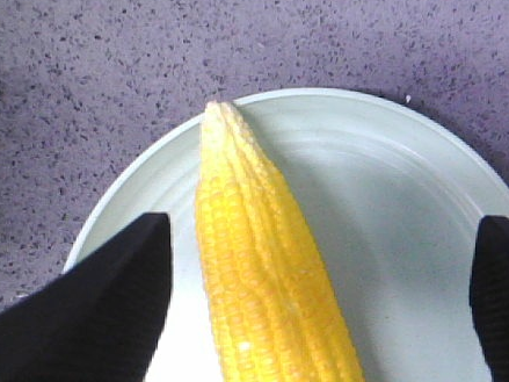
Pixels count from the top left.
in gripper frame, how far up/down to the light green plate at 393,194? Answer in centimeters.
4.8 centimeters down
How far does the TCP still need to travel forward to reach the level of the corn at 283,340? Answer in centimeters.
about 5.3 centimeters
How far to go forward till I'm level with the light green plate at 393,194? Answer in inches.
about 4.4 inches
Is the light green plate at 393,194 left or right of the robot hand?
right
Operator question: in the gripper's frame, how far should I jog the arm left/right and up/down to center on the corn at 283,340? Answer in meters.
0.015 meters left, 0.070 meters down
